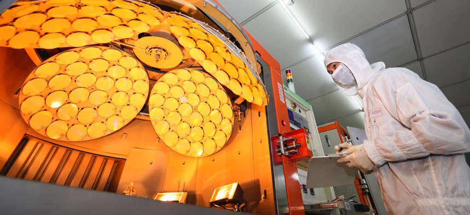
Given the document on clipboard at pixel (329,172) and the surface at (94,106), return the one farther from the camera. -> surface at (94,106)
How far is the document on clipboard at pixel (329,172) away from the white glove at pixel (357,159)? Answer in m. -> 0.17
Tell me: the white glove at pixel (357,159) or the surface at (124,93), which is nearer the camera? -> white glove at pixel (357,159)
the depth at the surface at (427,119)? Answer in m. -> 1.06
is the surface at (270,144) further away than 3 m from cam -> nope
